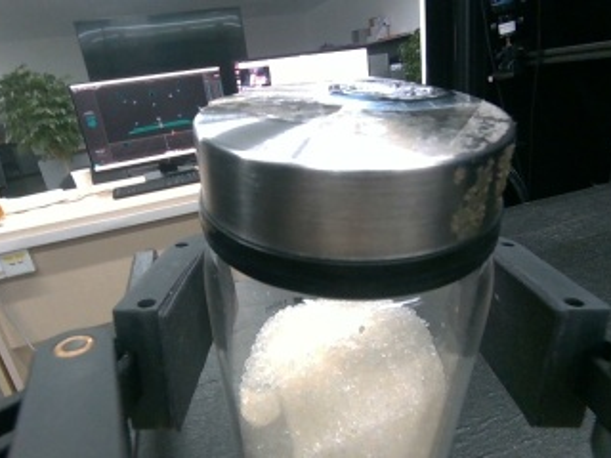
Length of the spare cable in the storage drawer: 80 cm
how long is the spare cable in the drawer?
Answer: 80 cm
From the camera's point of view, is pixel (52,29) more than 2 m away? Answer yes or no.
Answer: yes
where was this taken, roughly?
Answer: An office or lab with desks and monitors
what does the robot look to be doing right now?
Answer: It seems to be gripping or about to grip a glass jar.
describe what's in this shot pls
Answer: A glass jar with a metal lid and white granules inside sits between two dark gripper jaws, with a desk, monitors and a plant in the background.
